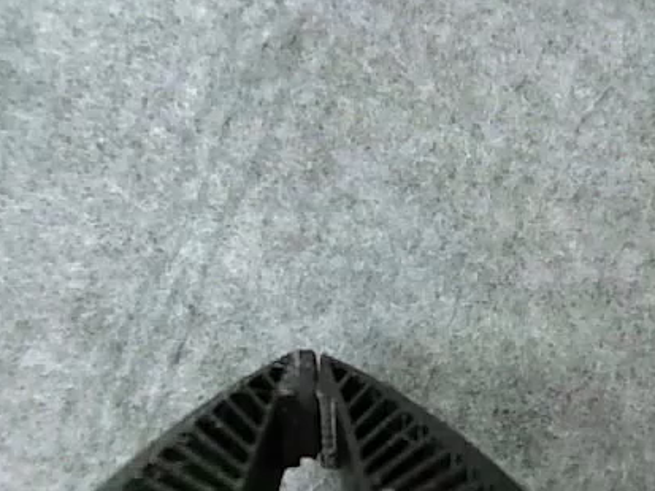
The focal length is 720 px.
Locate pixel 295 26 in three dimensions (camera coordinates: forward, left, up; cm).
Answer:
(14.4, 0.6, 4.3)

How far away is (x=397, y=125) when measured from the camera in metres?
0.137

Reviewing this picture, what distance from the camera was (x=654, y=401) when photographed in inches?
4.76

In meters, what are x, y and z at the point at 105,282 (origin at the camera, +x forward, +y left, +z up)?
(0.139, 0.042, -0.007)

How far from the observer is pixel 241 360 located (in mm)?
133

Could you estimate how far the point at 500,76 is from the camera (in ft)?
0.448

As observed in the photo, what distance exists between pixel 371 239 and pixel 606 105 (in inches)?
1.96

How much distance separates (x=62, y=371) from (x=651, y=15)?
0.129 meters

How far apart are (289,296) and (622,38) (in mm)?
79

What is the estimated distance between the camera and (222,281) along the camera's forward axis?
5.36 inches

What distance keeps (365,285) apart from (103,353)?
0.167ft

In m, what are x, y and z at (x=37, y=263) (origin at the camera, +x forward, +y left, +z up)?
(0.141, 0.056, -0.004)

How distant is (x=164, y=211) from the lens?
0.459ft

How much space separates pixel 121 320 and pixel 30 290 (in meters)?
0.019

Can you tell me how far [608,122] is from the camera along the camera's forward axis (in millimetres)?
132

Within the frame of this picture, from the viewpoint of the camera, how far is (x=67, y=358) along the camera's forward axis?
0.450 feet

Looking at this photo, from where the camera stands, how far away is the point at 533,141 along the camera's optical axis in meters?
0.133

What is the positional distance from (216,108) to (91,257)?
38 millimetres
